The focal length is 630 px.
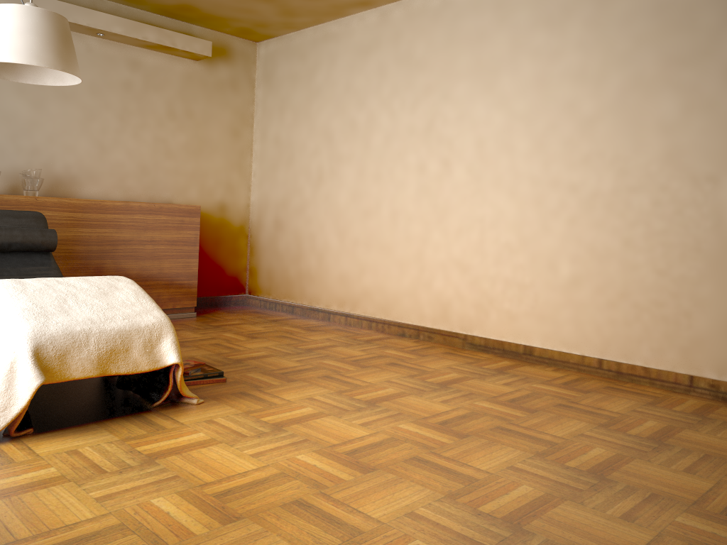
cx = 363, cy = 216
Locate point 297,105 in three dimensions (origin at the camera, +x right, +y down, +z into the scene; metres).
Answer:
(-0.57, -0.97, 5.47)

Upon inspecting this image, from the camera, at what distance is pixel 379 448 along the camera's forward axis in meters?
2.23

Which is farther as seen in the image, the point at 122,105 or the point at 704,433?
the point at 122,105

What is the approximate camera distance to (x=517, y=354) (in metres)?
3.87

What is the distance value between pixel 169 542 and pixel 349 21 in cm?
426

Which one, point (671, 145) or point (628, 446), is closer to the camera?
point (628, 446)

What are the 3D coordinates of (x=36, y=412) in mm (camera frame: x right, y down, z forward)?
(-1293, 778, 2481)

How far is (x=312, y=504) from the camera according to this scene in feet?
5.79

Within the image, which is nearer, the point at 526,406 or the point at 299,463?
the point at 299,463

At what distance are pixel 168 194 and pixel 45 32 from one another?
106 inches

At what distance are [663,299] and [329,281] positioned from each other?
8.50 feet

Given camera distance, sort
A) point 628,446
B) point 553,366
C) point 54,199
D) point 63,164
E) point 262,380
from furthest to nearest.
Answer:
1. point 63,164
2. point 54,199
3. point 553,366
4. point 262,380
5. point 628,446

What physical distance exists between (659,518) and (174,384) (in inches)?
74.6

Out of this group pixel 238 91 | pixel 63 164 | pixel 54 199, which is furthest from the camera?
pixel 238 91

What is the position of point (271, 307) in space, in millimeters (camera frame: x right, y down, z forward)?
(-824, 821, 5619)

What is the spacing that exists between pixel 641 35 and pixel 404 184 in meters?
1.84

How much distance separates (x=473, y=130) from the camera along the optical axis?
13.7 ft

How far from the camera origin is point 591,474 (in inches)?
81.5

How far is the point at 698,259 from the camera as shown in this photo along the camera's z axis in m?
3.17

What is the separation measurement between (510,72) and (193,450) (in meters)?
2.94

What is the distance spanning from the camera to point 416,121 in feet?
14.8

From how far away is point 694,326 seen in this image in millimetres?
3176

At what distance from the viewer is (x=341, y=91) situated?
5.09 m
